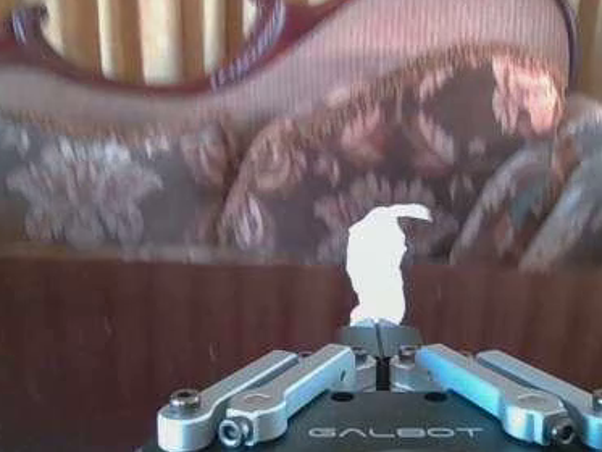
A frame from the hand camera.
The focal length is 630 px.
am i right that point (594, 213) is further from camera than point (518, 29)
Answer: No.
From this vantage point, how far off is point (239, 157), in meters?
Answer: 1.46 m.
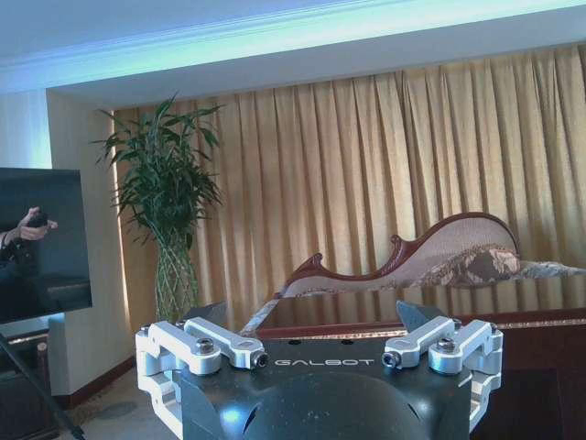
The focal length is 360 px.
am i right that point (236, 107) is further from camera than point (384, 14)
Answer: Yes.
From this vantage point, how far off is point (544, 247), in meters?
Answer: 2.98 m.
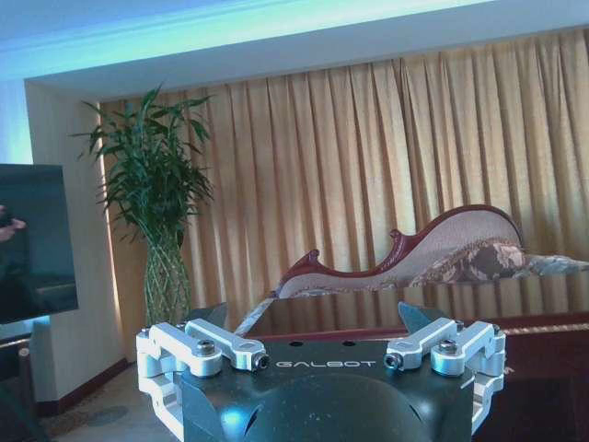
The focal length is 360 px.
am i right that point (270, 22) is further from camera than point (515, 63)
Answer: No.
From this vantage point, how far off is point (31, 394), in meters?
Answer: 2.06 m.
